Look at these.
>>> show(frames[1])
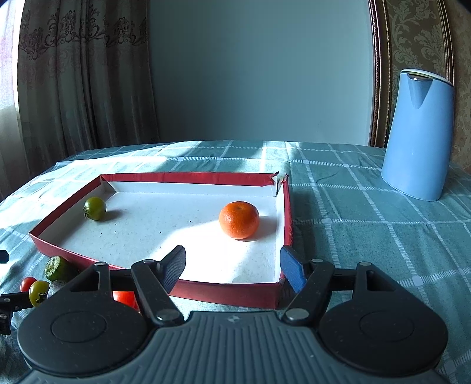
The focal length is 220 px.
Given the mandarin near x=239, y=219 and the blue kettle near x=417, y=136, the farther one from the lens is the blue kettle.
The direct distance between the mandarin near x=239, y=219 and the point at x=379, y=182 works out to 30.8 centimeters.
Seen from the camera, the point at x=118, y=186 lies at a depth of 35.4 centimeters.
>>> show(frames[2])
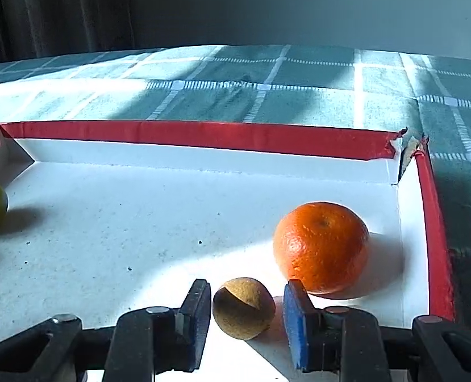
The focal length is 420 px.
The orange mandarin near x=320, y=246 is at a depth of 17.7 centimeters.
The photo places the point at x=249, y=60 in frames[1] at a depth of 92.7 centimeters.
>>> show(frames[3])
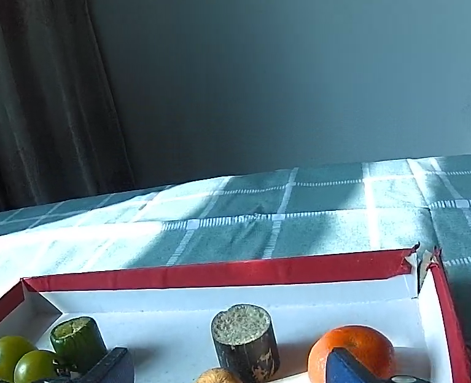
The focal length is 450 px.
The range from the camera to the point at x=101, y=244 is 47.7 centimeters.
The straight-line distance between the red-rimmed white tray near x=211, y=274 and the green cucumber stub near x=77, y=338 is 10.3 centimeters.
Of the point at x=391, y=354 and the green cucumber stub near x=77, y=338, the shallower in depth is the point at x=391, y=354.
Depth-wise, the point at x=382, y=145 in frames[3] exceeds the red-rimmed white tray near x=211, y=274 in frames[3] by 73.3 centimeters.
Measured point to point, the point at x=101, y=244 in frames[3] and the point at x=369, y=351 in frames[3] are 34.5 centimeters apart.
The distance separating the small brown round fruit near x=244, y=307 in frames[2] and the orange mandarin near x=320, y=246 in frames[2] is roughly 4.9 centimeters.
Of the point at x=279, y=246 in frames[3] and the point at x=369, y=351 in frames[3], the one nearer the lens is the point at x=369, y=351 in frames[3].
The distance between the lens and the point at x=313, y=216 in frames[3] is 44.3 centimeters.
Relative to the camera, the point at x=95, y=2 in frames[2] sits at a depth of 116.2 centimeters.
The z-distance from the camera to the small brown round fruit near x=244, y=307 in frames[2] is 14.5 centimeters.
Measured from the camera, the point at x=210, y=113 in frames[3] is 122.6 centimeters away.
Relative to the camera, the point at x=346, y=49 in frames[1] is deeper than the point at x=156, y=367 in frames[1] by 67.7 centimeters.
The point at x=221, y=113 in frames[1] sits 111.7 centimeters from the camera.
